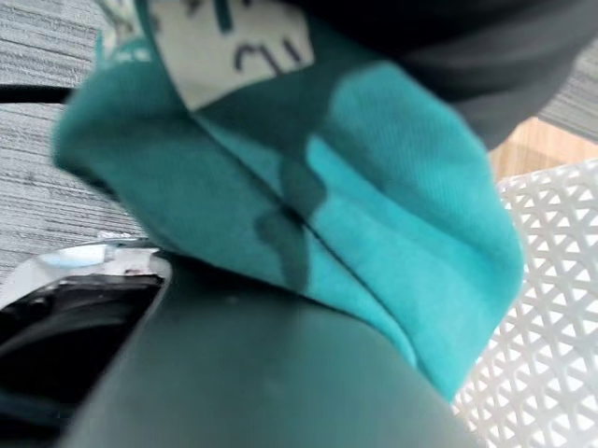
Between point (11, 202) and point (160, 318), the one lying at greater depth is point (11, 202).
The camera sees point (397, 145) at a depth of 62 millimeters.
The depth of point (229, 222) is 64 millimeters.
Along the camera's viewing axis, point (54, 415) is 95 millimeters out.
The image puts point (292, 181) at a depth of 64 millimeters.
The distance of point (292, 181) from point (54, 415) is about 116 millimeters.
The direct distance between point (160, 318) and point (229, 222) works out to 30 millimeters.
